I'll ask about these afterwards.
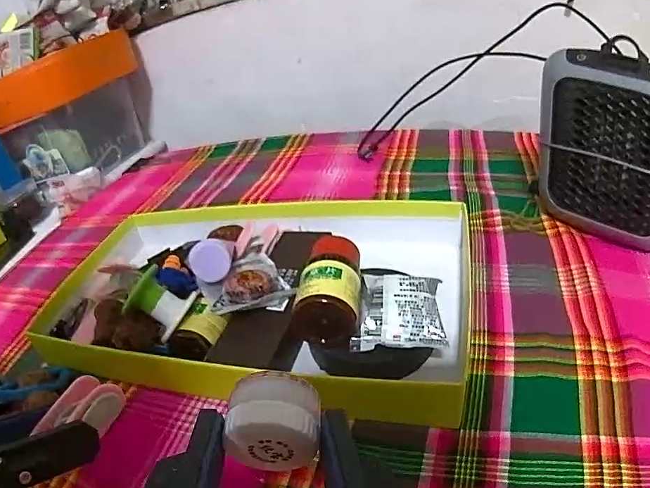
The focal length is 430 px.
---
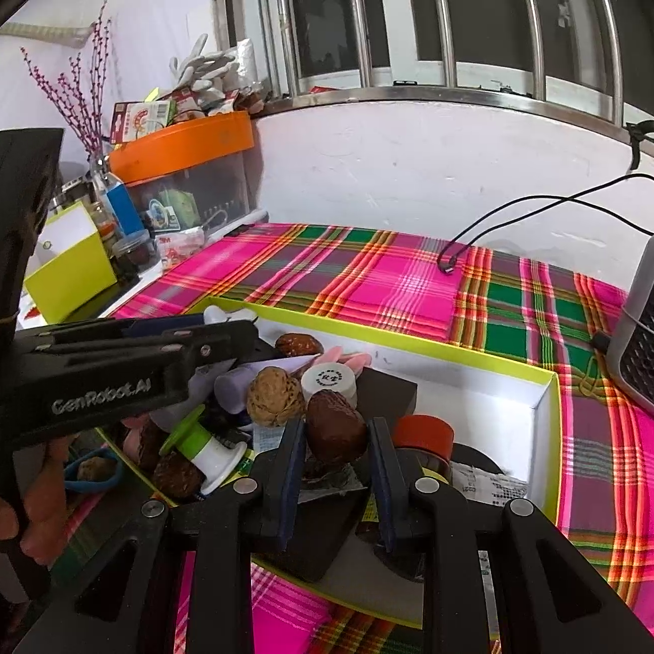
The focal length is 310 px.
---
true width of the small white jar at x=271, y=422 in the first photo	2.6 centimeters
